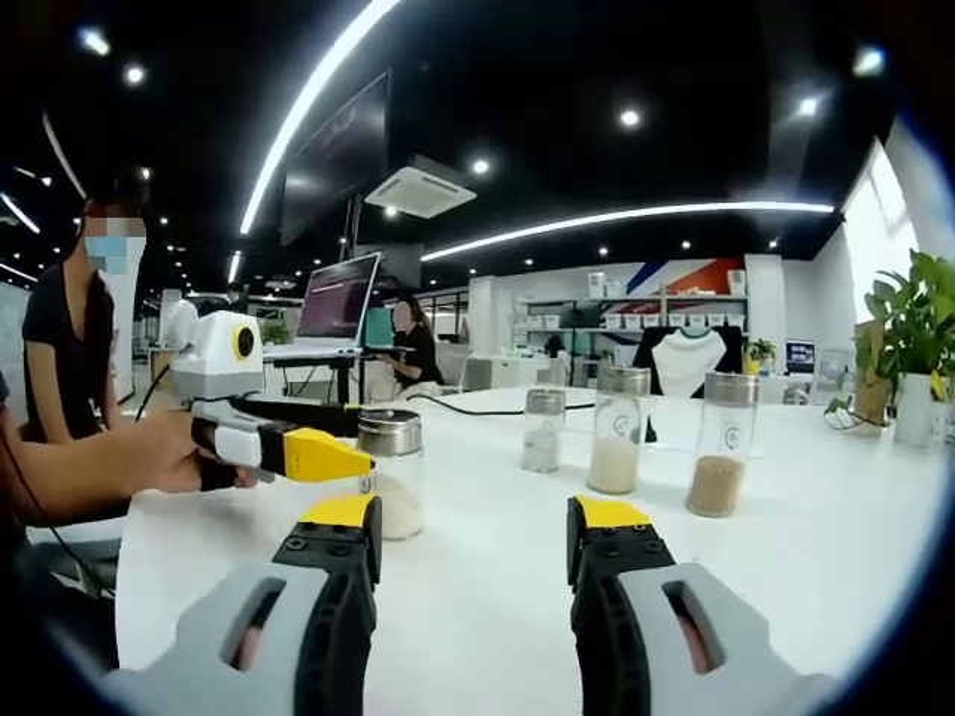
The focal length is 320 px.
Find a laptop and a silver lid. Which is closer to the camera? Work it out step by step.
Laptop: at (339, 290), depth ≈ 78.2 cm
Silver lid: at (390, 433), depth ≈ 18.6 cm
Compare the depths: 18.6 < 78.2
Closer: silver lid
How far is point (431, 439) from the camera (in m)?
0.450
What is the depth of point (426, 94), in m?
1.920
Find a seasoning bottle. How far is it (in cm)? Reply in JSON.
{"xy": [621, 387], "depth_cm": 26.0}
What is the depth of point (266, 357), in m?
0.505
